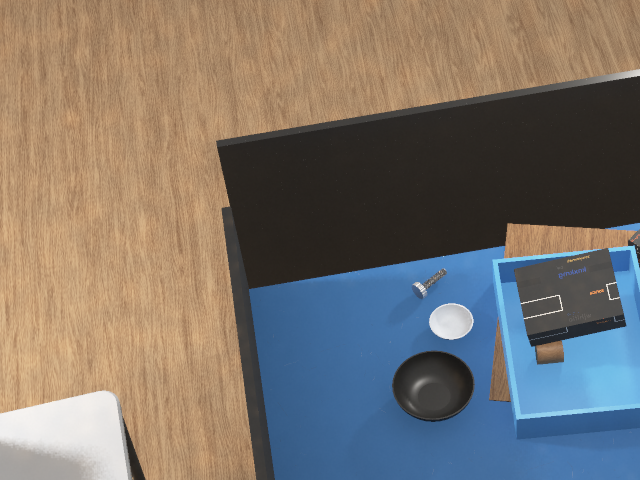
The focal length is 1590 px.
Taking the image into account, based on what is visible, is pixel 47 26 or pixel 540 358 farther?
pixel 47 26

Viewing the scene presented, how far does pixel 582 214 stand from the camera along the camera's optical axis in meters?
3.918

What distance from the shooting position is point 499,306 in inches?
129.72

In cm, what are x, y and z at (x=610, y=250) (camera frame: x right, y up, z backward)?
(61.3, -2.2, -335.7)

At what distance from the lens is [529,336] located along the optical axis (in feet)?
10.548

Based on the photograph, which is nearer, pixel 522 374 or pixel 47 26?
pixel 522 374

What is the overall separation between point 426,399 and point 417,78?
168.2 cm

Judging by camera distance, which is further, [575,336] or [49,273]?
[49,273]

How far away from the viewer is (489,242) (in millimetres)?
3953

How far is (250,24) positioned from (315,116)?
458 mm

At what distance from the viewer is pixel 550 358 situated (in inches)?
127.99

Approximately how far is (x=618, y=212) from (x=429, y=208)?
1.600 feet

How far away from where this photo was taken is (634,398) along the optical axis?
320.8 cm

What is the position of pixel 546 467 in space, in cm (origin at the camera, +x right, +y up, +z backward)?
(44.6, -44.8, -313.6)

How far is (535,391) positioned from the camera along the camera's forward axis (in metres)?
3.242

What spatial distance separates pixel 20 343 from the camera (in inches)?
167.76

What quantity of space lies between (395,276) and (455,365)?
288 mm
